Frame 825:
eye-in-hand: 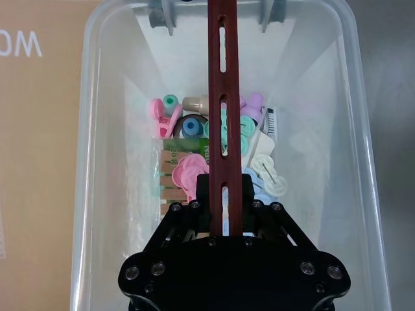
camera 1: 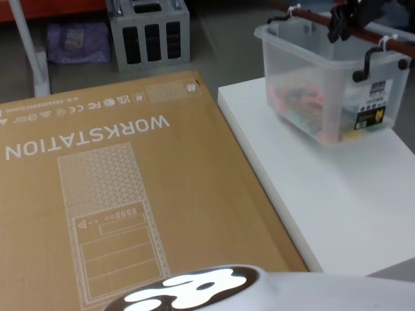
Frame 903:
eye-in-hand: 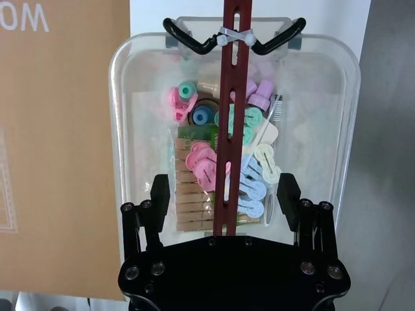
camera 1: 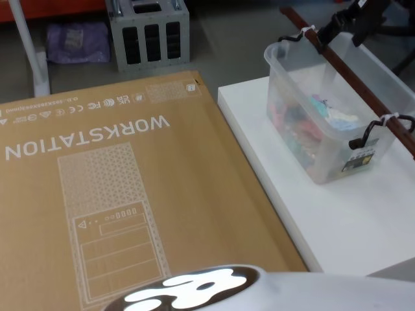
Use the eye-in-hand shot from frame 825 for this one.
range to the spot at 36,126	41.3cm
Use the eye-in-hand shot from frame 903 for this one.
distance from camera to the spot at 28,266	48.5cm
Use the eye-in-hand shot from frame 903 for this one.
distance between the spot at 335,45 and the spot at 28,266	60.6cm
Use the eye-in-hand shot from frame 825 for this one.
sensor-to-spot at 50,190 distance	43.3cm
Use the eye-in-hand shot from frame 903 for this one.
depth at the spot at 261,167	33.6cm
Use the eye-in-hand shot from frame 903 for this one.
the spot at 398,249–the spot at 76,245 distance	116.8cm
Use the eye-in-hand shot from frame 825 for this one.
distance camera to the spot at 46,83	40.0cm
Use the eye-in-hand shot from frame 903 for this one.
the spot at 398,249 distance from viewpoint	100.9cm
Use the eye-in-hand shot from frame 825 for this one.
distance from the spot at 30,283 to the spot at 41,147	25.8cm
